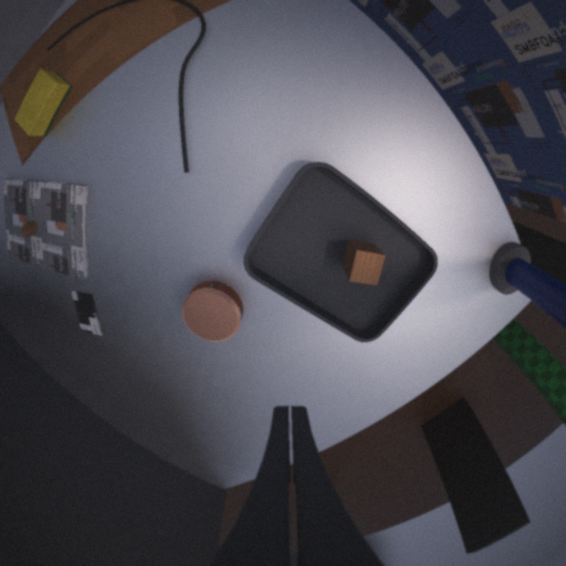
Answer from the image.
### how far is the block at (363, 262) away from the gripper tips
24.6 cm.

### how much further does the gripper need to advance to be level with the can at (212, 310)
25.2 cm.

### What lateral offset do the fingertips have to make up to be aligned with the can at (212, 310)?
Left 9.7 cm.

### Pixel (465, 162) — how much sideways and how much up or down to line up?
Right 25.3 cm; up 12.9 cm.

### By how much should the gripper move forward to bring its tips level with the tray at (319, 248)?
27.7 cm.

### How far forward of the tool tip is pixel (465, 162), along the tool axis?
27.0 cm.

